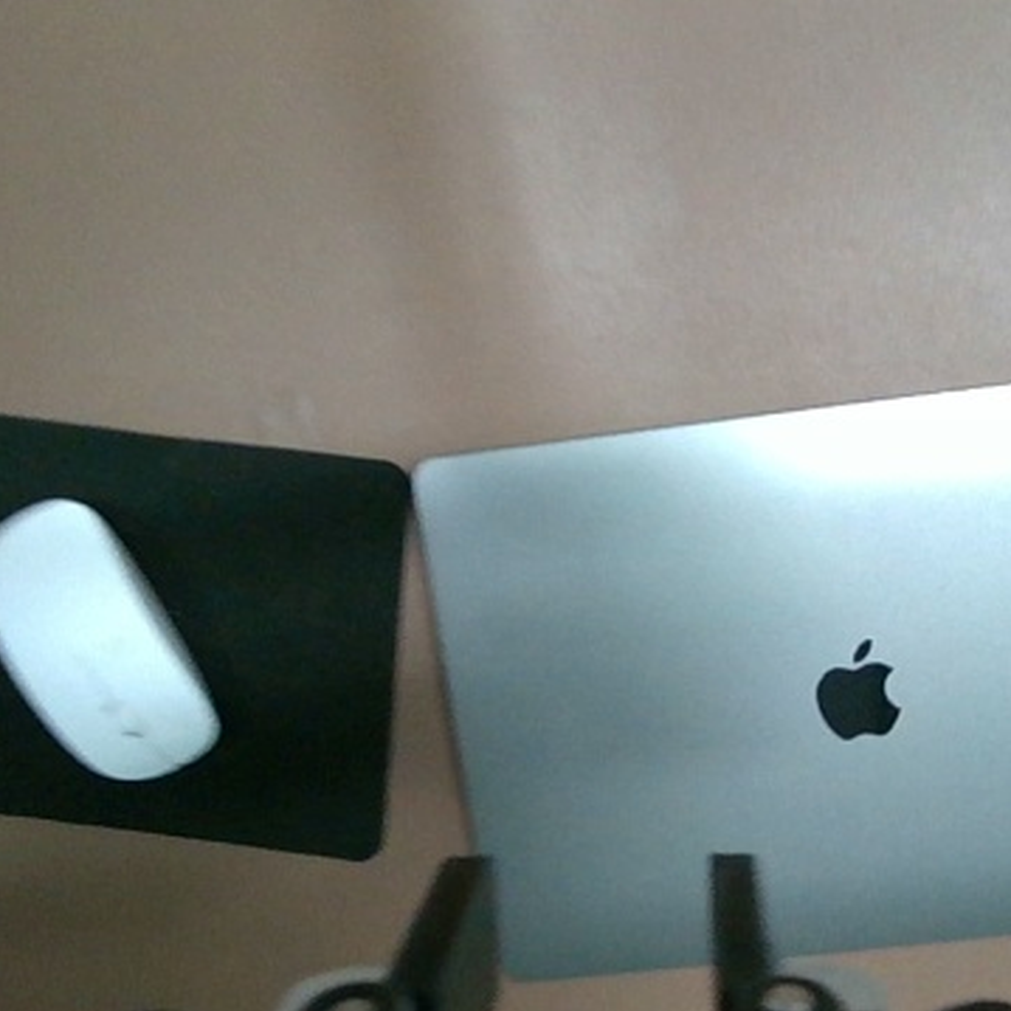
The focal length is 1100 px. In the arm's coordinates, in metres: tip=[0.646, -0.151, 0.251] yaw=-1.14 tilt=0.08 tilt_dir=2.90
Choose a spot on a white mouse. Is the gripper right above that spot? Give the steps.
White mouse: at (94, 637)
Going straight down, the gripper lands at: (678, 570)
Offset right in the image ≈ -0.215 m
Offset up in the image ≈ -0.020 m
Image right, in the arm's axes = (cos(yaw), sin(yaw)) = (cos(-1.14), sin(-1.14)) = (0.418, -0.909)
Image up, in the arm's axes = (-sin(yaw), cos(yaw)) = (0.909, 0.418)
Move = offset right × image right + offset up × image up = -0.215 × (0.418, -0.909) + (-0.020) × (0.909, 0.418) = (-0.108, 0.187) m
Goal = tip + move = (0.646, -0.151) + (-0.108, 0.187) = (0.538, 0.036) m
Length of the move = √((-0.108)² + 0.187²) = 0.216 m
Lined up (within 0.02 m)? 0.216 ≥ 0.02, so no
